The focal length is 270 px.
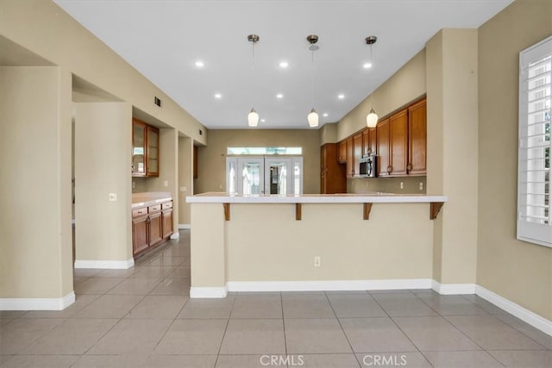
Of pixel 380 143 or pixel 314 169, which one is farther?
pixel 314 169

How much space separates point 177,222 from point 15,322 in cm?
363

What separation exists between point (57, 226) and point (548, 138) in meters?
4.47

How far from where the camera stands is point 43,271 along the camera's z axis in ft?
8.68

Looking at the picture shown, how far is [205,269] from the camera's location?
2.94 m

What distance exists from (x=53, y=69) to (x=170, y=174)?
10.4ft

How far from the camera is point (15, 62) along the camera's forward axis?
2.52m

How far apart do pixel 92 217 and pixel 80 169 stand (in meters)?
0.71

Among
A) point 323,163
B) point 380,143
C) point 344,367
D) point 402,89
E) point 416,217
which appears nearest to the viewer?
point 344,367

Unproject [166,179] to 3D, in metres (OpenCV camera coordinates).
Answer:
(-2.30, -0.09, 5.63)

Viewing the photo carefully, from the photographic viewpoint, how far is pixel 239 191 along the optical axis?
8570mm

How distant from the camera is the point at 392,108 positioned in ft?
13.6

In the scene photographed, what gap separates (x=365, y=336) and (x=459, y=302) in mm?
1339

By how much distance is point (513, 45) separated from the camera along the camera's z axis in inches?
97.8

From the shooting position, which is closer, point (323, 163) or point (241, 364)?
point (241, 364)

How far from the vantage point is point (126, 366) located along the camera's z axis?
183 cm

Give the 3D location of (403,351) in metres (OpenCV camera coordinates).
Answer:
(0.95, 1.24, 1.99)

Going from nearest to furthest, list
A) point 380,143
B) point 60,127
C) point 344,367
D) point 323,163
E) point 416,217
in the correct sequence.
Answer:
1. point 344,367
2. point 60,127
3. point 416,217
4. point 380,143
5. point 323,163

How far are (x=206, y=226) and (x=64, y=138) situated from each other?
1672 millimetres

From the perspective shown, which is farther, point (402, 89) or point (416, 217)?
point (402, 89)

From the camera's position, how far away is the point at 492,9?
2.58m

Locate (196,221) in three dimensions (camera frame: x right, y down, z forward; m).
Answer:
(-0.87, 0.42, 2.93)

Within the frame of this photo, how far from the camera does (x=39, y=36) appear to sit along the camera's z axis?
2402 mm
